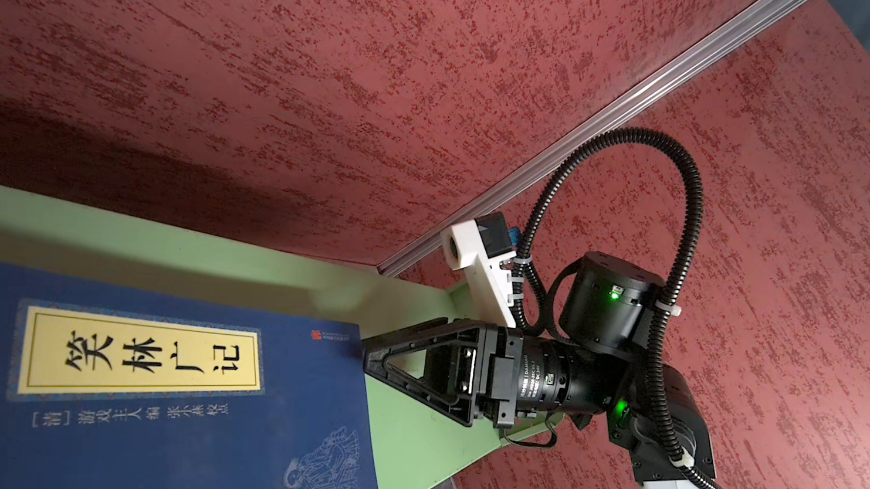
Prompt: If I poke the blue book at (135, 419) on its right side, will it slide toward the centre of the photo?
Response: no

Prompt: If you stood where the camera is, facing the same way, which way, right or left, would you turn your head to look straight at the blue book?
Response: left

